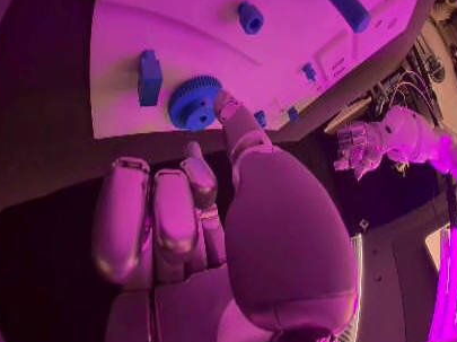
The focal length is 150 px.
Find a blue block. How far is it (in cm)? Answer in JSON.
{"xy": [150, 77], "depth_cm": 7.3}
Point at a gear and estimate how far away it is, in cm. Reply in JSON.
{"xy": [195, 103], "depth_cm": 12.9}
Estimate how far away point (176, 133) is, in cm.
19.5
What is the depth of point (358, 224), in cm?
207.9
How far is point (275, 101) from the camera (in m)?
0.232
